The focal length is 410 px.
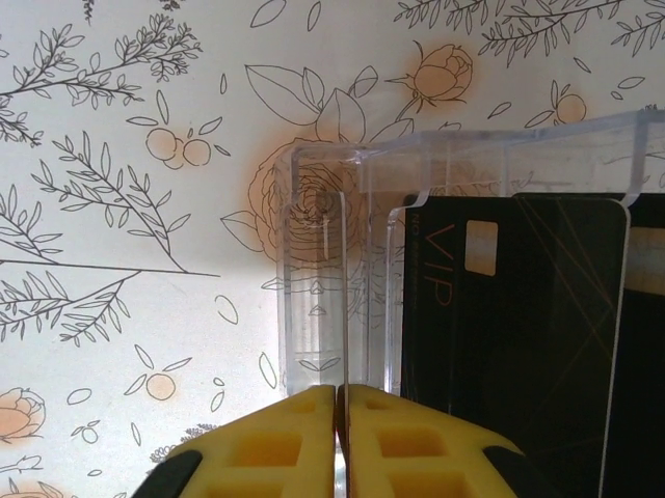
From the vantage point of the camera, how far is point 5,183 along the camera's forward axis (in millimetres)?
118

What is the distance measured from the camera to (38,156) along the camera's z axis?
0.388 ft

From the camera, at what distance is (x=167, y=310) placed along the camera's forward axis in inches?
5.05

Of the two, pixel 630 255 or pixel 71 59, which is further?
pixel 71 59

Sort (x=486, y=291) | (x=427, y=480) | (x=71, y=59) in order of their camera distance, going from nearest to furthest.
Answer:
1. (x=427, y=480)
2. (x=486, y=291)
3. (x=71, y=59)

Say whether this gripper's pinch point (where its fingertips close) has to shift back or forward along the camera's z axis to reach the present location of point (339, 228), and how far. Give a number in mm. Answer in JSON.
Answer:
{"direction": "forward", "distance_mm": 36}

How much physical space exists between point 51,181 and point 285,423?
0.339ft

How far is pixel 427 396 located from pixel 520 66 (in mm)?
105

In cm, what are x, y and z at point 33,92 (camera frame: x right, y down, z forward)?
(-8.7, -4.5, 11.6)

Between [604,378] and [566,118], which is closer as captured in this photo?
[604,378]

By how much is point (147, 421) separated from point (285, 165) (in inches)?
3.76

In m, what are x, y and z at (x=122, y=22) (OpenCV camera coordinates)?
(-0.061, -0.065, 0.115)

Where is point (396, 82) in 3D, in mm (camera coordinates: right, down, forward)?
(19, -52, 125)

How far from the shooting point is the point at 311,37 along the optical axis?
4.76 inches

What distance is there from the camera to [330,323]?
133 millimetres

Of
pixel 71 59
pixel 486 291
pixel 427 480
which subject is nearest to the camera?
pixel 427 480

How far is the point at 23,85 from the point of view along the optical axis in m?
0.115

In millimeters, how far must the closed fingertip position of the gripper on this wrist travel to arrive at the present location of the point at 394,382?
43

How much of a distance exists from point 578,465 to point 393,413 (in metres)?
0.032

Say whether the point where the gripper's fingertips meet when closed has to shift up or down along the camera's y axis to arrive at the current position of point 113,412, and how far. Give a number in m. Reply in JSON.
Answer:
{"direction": "down", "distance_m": 0.018}

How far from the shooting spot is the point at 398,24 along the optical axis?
0.403 feet

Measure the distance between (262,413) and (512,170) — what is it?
10.9 cm

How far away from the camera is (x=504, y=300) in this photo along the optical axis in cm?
8.0

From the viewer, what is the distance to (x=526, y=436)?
7.7 cm

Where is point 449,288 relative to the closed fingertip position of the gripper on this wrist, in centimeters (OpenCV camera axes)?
(2.5, -2.6, 0.2)

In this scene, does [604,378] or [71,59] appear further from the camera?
[71,59]
